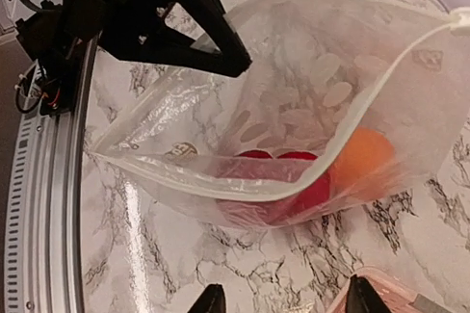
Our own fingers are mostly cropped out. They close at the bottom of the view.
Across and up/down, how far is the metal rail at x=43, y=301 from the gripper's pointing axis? 298 mm left and 242 mm down
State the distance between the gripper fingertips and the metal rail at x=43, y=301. Approx. 403 mm
